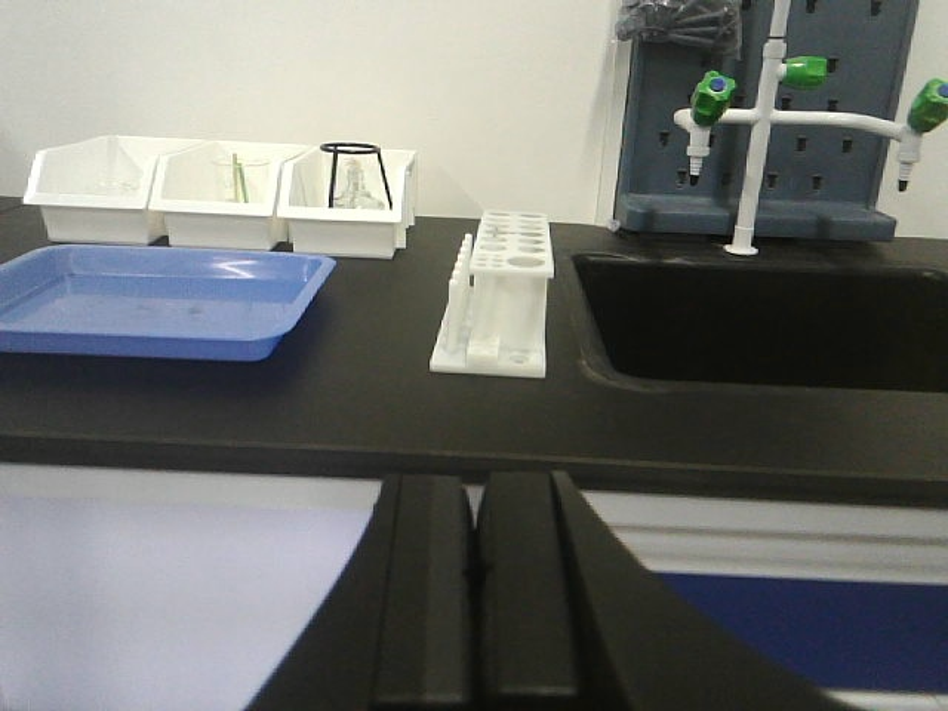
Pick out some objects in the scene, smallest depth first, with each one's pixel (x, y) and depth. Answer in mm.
white test tube rack: [493, 322], 637 mm
blue plastic tray: [162, 302], 766 mm
white lab faucet: [710, 101], 802 mm
white plastic bin: [313, 227], 934 mm
black sink: [750, 323], 1021 mm
white plastic bin: [97, 190], 1055 mm
white plastic bin: [214, 193], 1076 mm
gray drying rack: [821, 181], 1141 mm

